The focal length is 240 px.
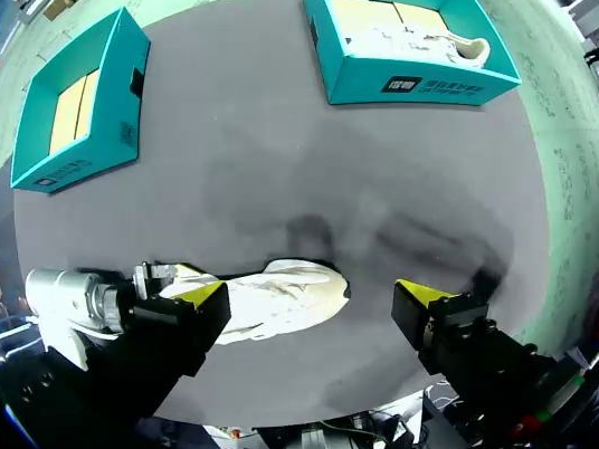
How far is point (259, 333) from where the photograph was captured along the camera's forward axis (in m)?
0.29

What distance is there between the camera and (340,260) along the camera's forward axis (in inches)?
14.57

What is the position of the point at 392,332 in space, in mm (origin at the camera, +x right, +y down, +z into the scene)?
(165, 201, 377)

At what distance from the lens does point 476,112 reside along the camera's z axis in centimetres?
36.6

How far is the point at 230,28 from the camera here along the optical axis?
0.35 metres

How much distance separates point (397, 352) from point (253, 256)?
323 millimetres

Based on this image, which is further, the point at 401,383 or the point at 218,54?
the point at 401,383

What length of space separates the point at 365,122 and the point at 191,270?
372 millimetres

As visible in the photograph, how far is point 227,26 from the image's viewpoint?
1.133ft

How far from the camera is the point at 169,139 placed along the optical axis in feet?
1.17

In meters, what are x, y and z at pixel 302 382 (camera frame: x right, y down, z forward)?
(0.001, 0.301, 0.377)

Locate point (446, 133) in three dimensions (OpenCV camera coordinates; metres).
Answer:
(0.282, -0.169, 0.366)

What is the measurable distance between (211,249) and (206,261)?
2.4cm

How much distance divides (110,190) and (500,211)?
80.7cm

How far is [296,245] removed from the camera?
36.8cm

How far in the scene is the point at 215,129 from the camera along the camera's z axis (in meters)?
0.36

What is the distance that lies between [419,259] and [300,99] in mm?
344

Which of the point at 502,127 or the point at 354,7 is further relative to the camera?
the point at 502,127

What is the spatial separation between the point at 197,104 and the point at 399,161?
37.0cm

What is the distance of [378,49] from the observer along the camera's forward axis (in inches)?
11.20
